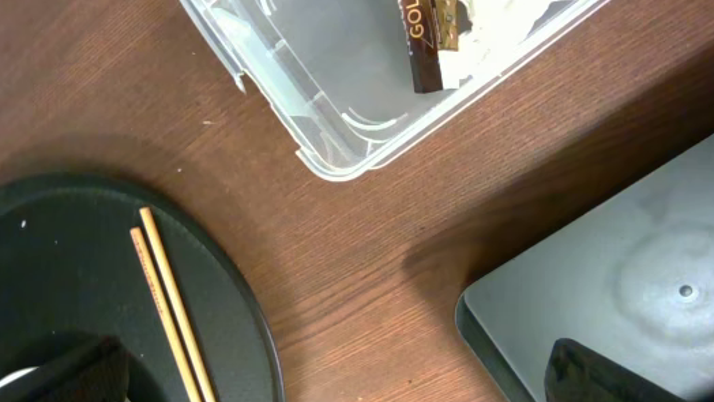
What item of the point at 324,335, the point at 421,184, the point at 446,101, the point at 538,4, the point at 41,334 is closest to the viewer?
the point at 538,4

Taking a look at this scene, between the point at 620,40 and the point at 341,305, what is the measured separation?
264 mm

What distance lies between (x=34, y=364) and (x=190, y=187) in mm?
230

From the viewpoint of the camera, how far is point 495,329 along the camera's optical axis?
32.2cm

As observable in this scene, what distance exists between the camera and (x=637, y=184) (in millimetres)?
296

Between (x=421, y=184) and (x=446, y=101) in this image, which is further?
(x=421, y=184)

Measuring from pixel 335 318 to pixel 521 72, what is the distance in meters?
0.221

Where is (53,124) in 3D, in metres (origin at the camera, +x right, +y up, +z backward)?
(-0.258, 0.065, -0.361)

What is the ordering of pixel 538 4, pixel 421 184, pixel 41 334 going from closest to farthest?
pixel 538 4 < pixel 421 184 < pixel 41 334

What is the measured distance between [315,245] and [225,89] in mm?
139

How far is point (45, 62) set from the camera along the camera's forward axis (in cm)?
35.6

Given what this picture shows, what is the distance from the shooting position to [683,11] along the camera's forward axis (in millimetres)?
285

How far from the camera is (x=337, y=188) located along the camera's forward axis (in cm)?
33.0

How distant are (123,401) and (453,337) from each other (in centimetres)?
27.2

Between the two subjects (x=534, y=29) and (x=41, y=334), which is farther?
(x=41, y=334)

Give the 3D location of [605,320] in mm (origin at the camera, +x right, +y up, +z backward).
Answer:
(169, -82, -310)

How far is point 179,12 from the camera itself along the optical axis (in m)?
0.334

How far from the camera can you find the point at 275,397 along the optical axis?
35.1 centimetres

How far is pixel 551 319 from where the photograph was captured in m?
0.315

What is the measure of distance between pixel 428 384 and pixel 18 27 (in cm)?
44.5

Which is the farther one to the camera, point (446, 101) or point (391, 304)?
point (391, 304)

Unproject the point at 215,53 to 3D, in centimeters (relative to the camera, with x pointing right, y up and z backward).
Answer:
(-10.8, 11.3, -33.2)

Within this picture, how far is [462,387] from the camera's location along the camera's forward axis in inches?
13.12
